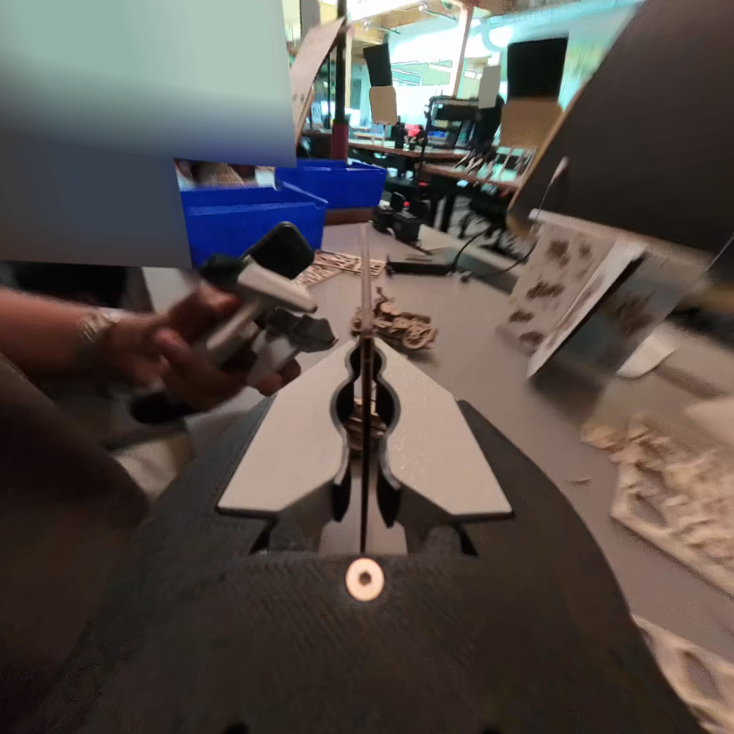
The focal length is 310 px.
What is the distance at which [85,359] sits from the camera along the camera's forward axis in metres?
0.256

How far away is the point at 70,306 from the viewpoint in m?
0.271

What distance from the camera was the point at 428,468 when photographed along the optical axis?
73 millimetres

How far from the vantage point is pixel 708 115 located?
34.1 cm

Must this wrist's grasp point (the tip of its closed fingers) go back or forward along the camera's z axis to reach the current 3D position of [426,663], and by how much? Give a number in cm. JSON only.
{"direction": "back", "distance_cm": 11.1}

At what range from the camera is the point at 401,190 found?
9.023 ft

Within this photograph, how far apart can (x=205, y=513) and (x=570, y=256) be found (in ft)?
1.576

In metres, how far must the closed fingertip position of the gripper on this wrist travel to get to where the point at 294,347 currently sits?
0.069

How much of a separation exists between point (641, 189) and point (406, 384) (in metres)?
0.474

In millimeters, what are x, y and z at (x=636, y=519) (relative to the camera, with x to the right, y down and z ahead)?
(226, 128, 258)

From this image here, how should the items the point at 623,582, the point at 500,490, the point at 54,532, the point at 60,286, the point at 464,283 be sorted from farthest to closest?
the point at 60,286 → the point at 464,283 → the point at 623,582 → the point at 54,532 → the point at 500,490

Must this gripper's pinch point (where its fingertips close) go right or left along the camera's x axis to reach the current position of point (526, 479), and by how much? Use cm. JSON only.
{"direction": "right", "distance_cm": 3.7}

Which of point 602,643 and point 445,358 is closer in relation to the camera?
point 602,643

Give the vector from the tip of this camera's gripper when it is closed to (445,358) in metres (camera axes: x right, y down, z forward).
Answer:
(0.108, 0.002, 0.271)

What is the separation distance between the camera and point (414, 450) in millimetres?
78

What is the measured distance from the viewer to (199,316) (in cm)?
22.1

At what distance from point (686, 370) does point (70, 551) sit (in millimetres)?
704

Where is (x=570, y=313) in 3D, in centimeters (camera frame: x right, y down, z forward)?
(24.7, -6.5, 37.4)

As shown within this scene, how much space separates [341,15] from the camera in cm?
128.9

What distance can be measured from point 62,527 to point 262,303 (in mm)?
178

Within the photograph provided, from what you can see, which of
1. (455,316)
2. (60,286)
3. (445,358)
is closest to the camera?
(445,358)

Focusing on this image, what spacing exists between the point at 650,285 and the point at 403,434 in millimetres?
434

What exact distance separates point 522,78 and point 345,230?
1456 millimetres

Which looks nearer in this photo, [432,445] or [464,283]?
[432,445]

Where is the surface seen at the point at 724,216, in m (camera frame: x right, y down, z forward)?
(0.376, -0.158, 0.324)

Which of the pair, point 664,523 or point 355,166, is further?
point 355,166

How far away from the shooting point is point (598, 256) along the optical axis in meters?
0.374
